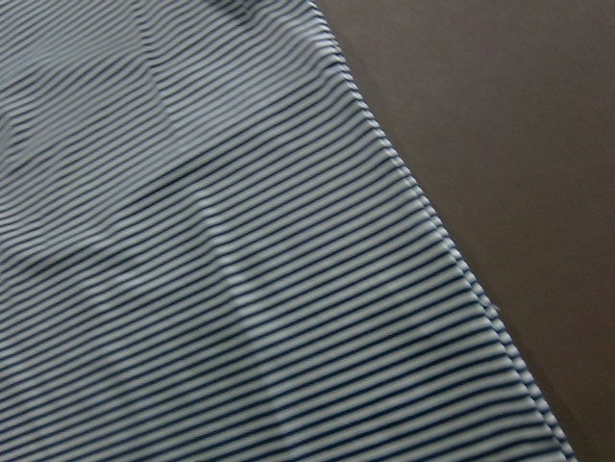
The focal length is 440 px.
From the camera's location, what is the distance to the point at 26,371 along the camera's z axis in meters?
0.285

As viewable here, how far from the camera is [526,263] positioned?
0.204 metres

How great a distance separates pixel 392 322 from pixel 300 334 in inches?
1.92

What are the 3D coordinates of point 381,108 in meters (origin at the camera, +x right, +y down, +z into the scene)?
(0.038, -0.065, 0.237)

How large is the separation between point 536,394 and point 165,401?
0.193m

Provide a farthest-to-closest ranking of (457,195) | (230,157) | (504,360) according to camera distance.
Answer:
(230,157)
(457,195)
(504,360)

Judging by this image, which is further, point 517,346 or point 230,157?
point 230,157

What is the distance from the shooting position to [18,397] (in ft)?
0.929

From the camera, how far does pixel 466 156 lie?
0.720ft

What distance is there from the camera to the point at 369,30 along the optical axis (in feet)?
0.803

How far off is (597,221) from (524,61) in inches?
3.35

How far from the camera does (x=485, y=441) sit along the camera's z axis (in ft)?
0.624

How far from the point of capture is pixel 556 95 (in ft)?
0.695

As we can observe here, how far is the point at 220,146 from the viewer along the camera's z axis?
26.9cm

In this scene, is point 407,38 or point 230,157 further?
point 230,157

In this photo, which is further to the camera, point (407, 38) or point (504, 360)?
point (407, 38)

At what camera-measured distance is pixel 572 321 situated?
19.4 cm

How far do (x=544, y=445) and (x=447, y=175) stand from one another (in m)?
0.125

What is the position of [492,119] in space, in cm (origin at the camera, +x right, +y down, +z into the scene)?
(9.0, -5.4, 21.9)

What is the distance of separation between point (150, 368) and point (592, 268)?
0.776 feet

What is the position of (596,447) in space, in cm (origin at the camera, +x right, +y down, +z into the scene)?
(12.0, 9.0, 18.4)

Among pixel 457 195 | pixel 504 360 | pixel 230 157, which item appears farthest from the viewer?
pixel 230 157

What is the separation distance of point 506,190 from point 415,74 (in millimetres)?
76
